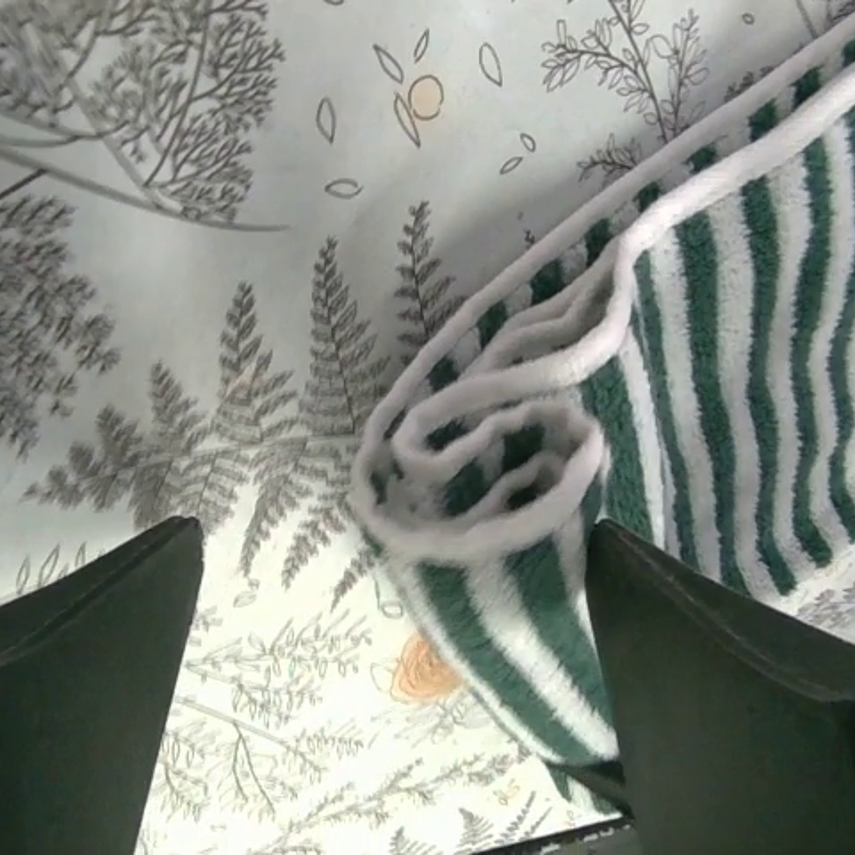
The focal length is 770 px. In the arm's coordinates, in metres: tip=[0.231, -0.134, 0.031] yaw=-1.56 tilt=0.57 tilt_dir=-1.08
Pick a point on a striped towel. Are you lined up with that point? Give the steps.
Striped towel: pixel (718, 382)
Spot straight below the gripper: (371, 511)
Gap right in the picture ≈ 0.104 m
Gap up in the picture ≈ -0.003 m
Picture right, in the arm's axes = (cos(yaw), sin(yaw)) = (cos(-1.56), sin(-1.56)) = (0.011, -1.000)
Picture up, in the arm's axes = (-sin(yaw), cos(yaw)) = (1.000, 0.011)
Move = gap right * picture right + gap up * picture up = 0.104 * (0.011, -1.000) + (-0.003) * (1.000, 0.011) = (-0.002, -0.104) m
New position = tip + move = (0.231, -0.134) + (-0.002, -0.104) = (0.229, -0.238) m
Distance to move = sqrt((-0.002)^2 + (-0.104)^2) = 0.104 m
Lined up (within 0.02 m)? 0.104 >= 0.02, so no
